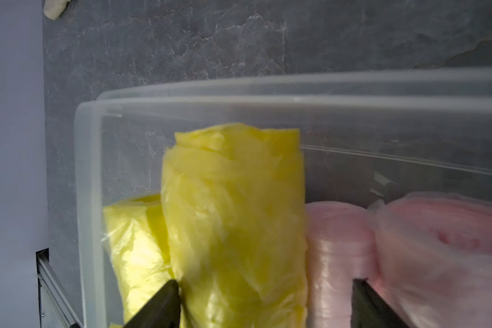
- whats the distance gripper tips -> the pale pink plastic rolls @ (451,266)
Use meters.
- Looks like 0.066 m.
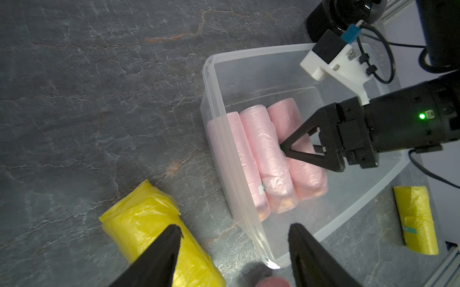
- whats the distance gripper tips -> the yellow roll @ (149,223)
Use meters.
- Looks like 0.095 m.
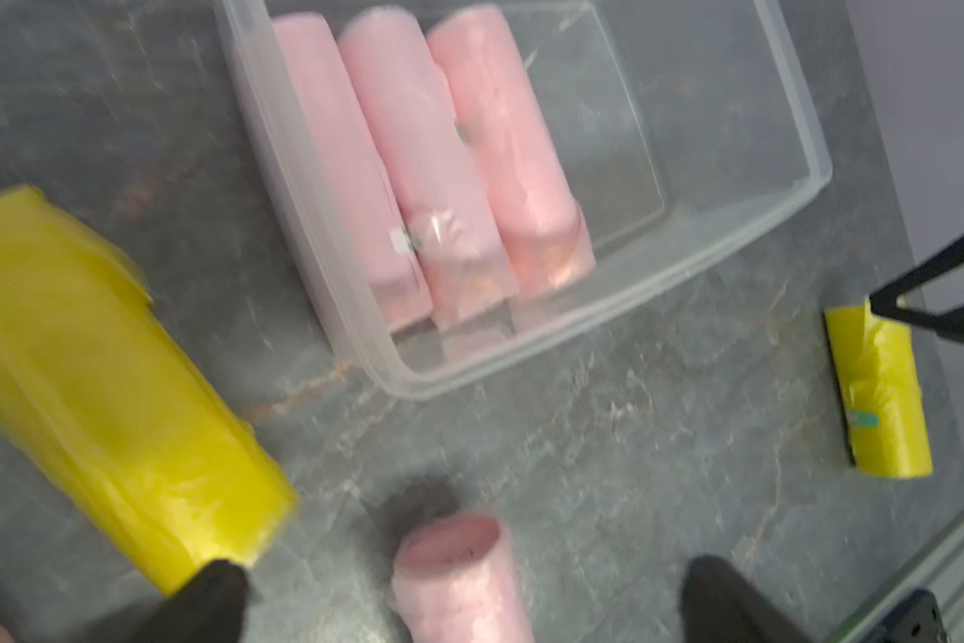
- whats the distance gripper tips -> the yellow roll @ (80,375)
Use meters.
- Looks like 0.136 m.
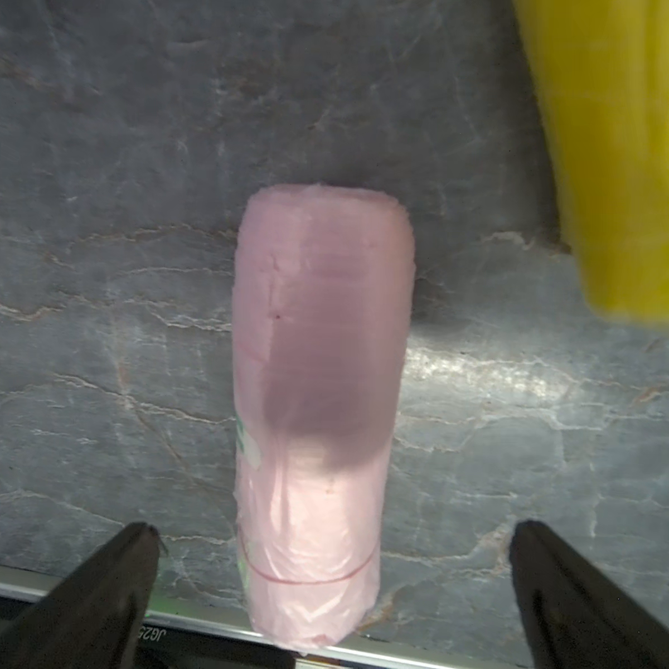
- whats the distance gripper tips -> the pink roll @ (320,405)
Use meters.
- Looks like 0.033 m.
